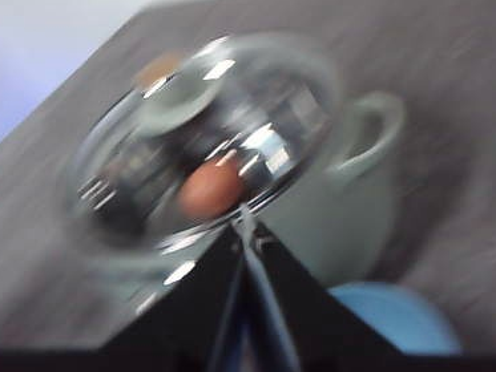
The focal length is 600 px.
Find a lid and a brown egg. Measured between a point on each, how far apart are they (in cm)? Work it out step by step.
Lid: pixel (193, 161), depth ≈ 54.8 cm
Brown egg: pixel (212, 189), depth ≈ 48.4 cm
Offset across the image ≈ 2.8 cm
Depth offset = 54.8 − 48.4 = 6.4 cm
Total distance = √(offset across the image² + depth offset²) = √(2.8² + 6.4²) = 7.0 cm
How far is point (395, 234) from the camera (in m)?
0.471
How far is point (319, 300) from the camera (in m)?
0.094
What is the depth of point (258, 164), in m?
0.551
